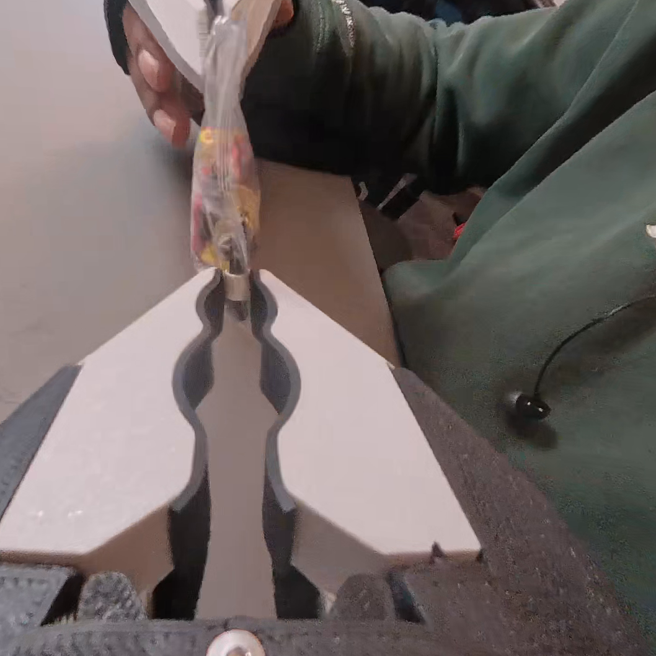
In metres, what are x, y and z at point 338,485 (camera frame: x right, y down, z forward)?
(0.001, 0.023, 0.075)

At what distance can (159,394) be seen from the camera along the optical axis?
8.5 centimetres

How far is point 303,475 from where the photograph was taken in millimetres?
76

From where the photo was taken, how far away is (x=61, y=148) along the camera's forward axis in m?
0.240

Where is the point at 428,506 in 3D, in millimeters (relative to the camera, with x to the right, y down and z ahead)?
(13, 25, 74)

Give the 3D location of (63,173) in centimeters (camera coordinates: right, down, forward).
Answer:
(-13.6, -7.9, 23.3)

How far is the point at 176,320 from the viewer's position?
10.4cm

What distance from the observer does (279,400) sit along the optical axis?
0.107 metres

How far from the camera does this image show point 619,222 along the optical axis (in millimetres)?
300

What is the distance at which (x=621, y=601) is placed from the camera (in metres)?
0.238

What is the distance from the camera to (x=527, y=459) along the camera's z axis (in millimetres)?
273

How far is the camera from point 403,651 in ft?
0.176
